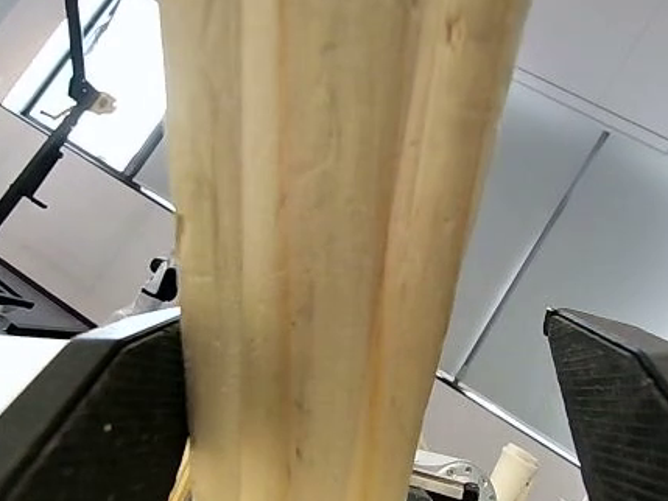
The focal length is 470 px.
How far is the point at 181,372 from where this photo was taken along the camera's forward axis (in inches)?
3.55

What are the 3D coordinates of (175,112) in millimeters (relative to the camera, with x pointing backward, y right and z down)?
(-76, -23, -20)

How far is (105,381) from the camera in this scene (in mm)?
73

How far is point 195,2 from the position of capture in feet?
0.230

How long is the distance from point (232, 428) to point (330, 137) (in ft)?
0.173

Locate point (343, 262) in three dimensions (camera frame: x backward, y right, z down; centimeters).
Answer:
(-7.3, 0.2, 0.2)

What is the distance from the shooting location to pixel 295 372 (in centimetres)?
7.8

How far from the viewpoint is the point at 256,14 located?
0.068 meters

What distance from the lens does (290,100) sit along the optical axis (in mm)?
70

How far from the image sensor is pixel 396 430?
82mm

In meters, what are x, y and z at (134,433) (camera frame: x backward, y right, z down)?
(-0.078, -0.031, 0.029)

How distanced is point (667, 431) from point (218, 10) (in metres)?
0.084

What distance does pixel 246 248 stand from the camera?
7.7cm

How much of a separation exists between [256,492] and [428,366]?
4.0 centimetres

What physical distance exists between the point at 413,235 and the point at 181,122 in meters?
0.039

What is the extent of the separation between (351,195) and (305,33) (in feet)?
0.073

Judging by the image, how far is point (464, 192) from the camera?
7.0 cm

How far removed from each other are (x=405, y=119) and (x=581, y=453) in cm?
6.9
